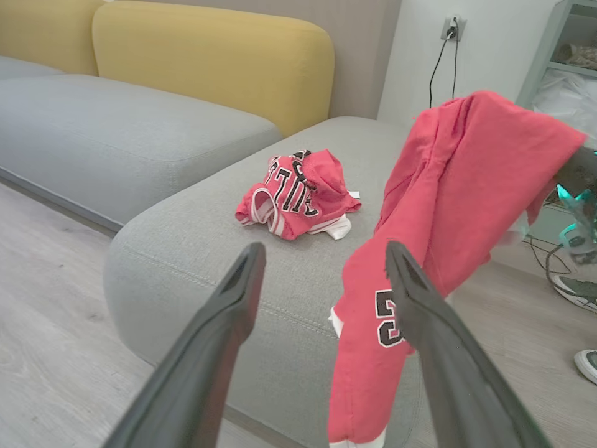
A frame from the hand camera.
Input: More than 60 cm between the camera and the spot at 210,35? Return a boolean.
Output: true
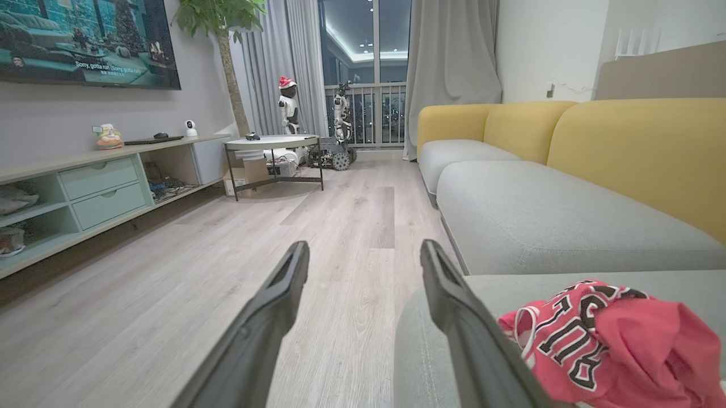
Input: More than 70 cm between the camera and the spot at 89,86? Return a boolean.
Output: true
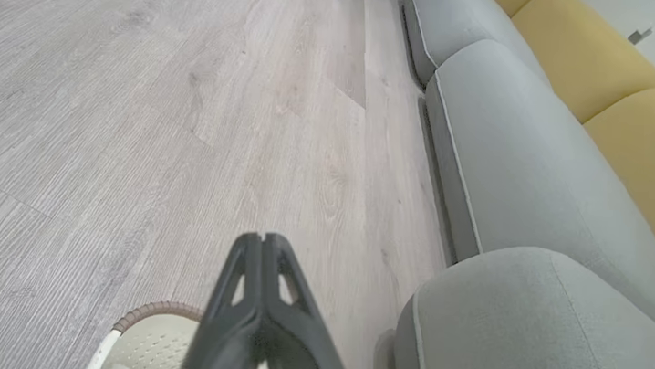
Input: More than 500 cm between the camera and the spot at 561,18? Return a boolean.
Output: false
